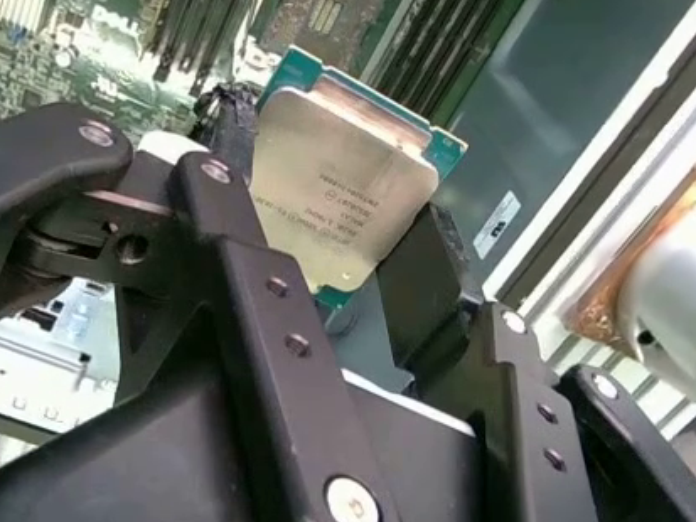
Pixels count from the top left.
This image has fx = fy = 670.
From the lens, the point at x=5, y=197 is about 0.08 m away.
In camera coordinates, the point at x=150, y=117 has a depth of 0.37 m.
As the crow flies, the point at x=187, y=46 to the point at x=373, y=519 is 0.33 m.
